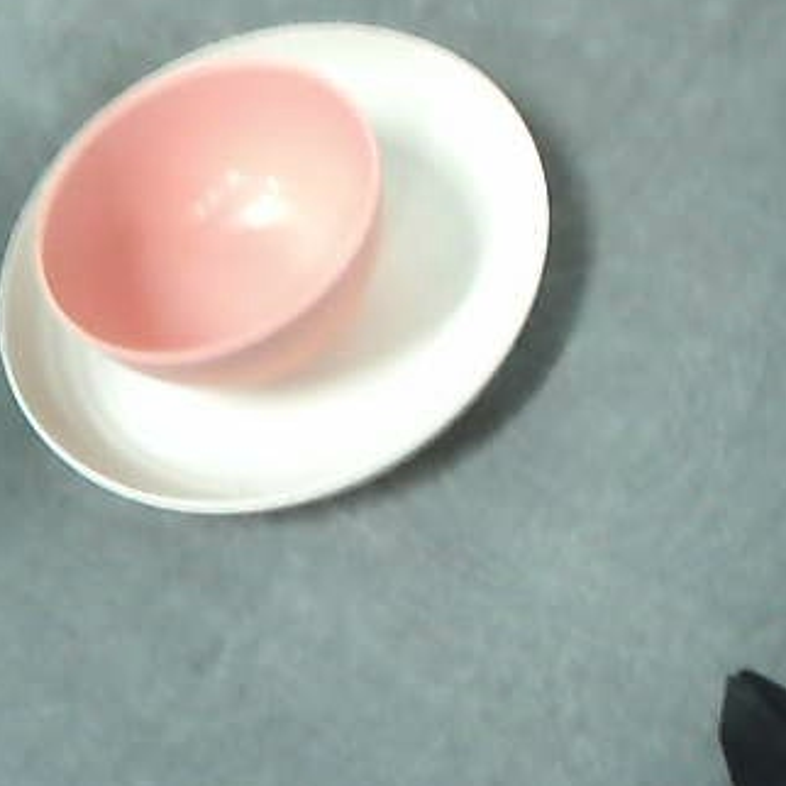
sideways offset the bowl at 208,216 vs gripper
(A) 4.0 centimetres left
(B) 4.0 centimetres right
A
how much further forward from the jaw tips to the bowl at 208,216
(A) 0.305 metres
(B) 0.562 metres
A
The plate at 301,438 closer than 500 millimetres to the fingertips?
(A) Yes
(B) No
A
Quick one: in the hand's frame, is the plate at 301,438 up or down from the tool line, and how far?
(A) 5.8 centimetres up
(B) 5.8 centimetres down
B
